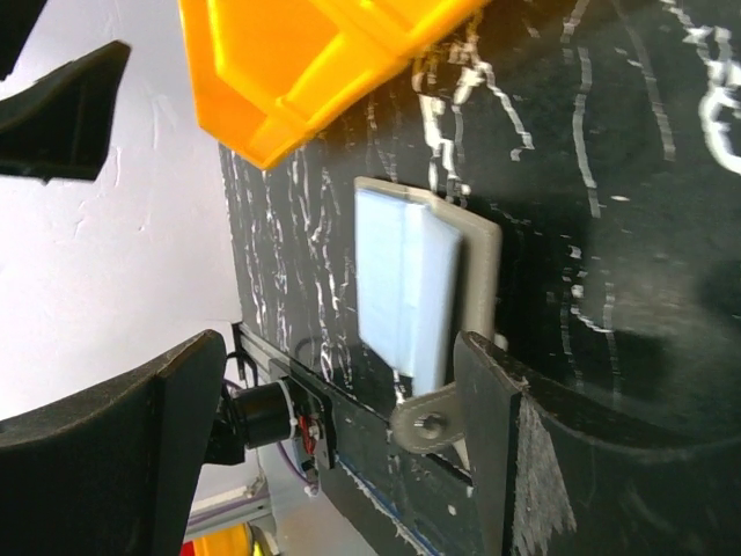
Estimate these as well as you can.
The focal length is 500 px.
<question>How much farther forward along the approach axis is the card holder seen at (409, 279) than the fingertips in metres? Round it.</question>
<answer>about 0.08 metres</answer>
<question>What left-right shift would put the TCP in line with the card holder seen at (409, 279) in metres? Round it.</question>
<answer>right 0.03 metres</answer>
